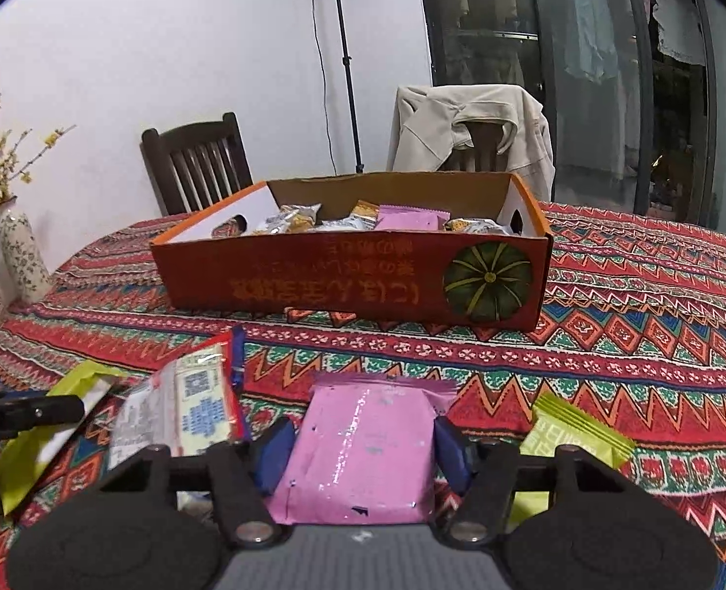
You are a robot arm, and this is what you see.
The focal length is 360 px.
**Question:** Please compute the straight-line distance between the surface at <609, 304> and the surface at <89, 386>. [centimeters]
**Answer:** My estimate is 40.8cm.

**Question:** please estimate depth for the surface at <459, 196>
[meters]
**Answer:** I'd say 0.414m.

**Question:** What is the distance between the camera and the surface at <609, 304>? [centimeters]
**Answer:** 25.4cm.

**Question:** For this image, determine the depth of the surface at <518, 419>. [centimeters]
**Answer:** The depth is 16.8cm.

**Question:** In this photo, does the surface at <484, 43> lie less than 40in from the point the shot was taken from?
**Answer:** Nope.

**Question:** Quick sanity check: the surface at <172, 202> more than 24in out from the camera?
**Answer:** Yep.

